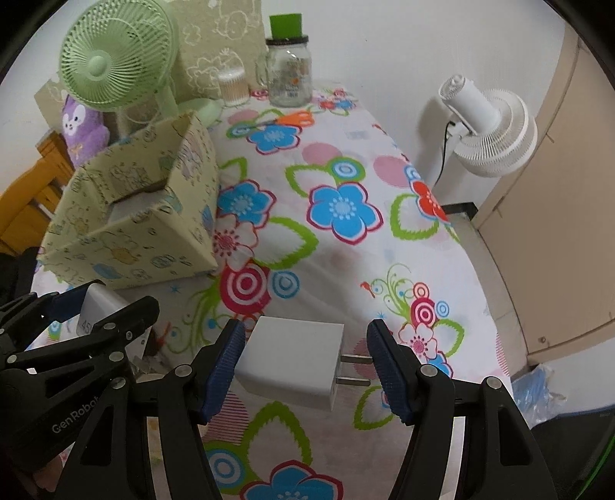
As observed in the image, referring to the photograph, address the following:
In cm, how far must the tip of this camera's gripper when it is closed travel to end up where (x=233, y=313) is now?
9.7

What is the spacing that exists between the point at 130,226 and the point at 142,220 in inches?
0.49

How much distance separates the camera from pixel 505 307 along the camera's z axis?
2.961 feet

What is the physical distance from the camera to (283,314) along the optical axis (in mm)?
201

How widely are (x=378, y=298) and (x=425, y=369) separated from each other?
0.14 metres

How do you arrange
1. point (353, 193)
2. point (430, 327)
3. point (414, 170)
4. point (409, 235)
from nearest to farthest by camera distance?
point (430, 327) < point (409, 235) < point (353, 193) < point (414, 170)

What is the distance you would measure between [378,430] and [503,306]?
124.3cm

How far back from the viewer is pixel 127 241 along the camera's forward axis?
0.468 ft

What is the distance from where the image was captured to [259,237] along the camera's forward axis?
0.779ft

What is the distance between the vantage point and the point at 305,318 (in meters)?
0.20

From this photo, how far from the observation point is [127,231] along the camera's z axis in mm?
135

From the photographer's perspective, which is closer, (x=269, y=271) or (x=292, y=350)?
(x=292, y=350)

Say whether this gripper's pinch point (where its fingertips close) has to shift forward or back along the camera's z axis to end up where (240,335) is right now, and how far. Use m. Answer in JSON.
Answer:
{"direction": "back", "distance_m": 0.025}

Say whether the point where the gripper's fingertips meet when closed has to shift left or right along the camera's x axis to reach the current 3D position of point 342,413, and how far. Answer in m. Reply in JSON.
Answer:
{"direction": "right", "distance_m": 0.029}

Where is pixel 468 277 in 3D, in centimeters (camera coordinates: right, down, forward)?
(17.4, 1.5, 20.9)

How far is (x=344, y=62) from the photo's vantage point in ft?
1.33

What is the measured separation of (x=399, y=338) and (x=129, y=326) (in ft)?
0.65

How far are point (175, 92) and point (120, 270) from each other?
458 mm

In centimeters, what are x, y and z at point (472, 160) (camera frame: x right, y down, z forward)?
(42.4, -26.0, 44.9)

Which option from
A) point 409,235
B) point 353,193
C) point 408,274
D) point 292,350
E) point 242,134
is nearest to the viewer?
point 292,350

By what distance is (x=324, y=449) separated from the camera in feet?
0.48

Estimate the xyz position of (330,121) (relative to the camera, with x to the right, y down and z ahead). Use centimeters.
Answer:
(4.1, -23.4, 34.0)

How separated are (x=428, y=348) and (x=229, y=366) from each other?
17.2cm

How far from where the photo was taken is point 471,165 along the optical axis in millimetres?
469

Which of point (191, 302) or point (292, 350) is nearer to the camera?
point (292, 350)

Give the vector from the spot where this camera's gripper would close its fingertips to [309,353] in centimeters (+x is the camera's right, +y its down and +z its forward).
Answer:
(0.1, 0.3, -3.2)
